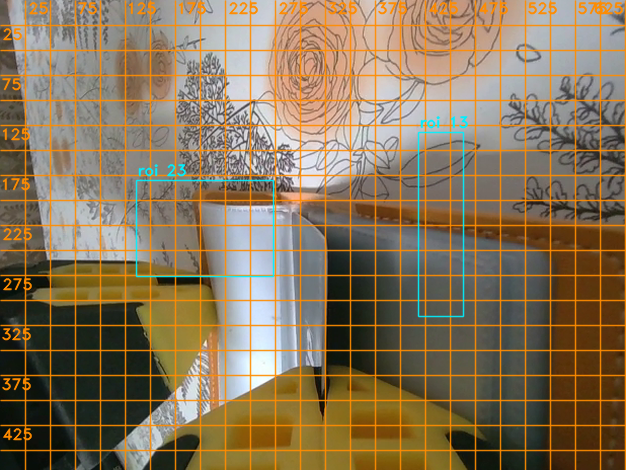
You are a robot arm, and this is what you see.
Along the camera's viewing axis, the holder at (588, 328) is 5.9 cm out.
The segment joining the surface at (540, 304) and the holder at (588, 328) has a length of 0.7 cm.
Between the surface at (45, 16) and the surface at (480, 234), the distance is 40.2 cm.
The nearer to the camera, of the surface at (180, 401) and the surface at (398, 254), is the surface at (398, 254).
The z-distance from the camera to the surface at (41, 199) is 47.4 cm.
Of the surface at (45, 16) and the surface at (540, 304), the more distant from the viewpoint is the surface at (45, 16).
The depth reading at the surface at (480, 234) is 7.3 cm.
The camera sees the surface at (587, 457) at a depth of 6.2 cm.
